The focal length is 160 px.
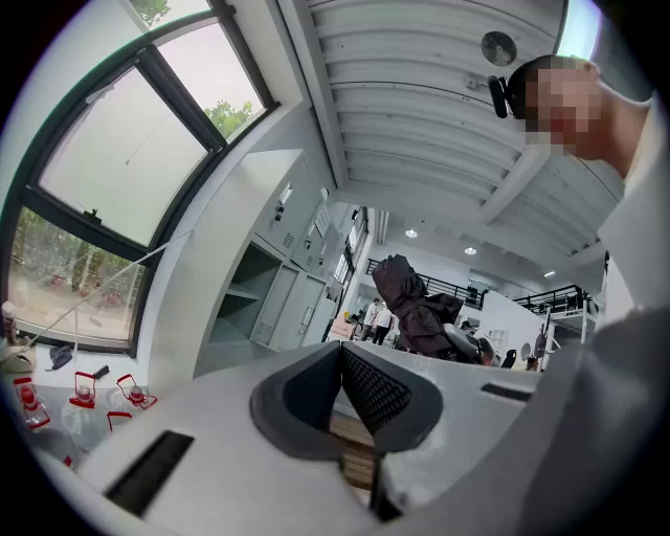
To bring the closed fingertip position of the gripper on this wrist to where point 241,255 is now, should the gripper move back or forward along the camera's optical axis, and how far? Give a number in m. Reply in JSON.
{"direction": "forward", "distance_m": 0.405}

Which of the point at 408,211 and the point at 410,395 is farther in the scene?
the point at 408,211

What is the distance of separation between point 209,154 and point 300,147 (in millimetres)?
746

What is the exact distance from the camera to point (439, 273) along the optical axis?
5.363 meters

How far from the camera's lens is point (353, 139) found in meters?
1.455

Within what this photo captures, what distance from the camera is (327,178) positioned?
176.7 cm

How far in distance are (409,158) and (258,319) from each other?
1.953 m

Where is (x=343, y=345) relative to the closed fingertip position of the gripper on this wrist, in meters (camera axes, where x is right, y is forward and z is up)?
(-0.003, -0.010, -0.001)

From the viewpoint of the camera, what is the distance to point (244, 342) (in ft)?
2.031

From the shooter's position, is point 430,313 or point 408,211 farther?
point 408,211

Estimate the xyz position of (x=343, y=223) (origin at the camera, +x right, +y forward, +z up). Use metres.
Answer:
(0.122, 2.821, 0.775)

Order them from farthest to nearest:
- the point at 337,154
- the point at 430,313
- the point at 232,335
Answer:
the point at 337,154 > the point at 232,335 > the point at 430,313

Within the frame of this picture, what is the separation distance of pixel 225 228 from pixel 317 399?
2.244 ft

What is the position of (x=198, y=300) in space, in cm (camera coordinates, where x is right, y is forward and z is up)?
(-51.5, 46.8, -13.1)

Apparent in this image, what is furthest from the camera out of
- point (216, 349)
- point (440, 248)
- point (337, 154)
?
point (440, 248)

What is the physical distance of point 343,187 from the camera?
2041 mm

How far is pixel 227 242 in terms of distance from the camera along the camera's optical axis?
0.522m

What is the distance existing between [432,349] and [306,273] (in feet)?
2.132

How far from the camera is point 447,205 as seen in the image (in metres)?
1.678

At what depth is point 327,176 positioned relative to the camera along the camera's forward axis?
5.737 ft

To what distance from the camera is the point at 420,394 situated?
48 mm

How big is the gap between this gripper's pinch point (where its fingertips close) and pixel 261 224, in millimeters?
582

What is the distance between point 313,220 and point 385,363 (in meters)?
0.888

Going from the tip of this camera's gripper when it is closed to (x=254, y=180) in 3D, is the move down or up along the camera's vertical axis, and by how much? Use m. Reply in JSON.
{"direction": "up", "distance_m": 0.438}

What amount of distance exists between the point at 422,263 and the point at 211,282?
20.540ft

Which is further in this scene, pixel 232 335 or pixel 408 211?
pixel 408 211

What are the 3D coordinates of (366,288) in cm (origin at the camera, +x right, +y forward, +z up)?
(97.2, 507.9, -74.0)
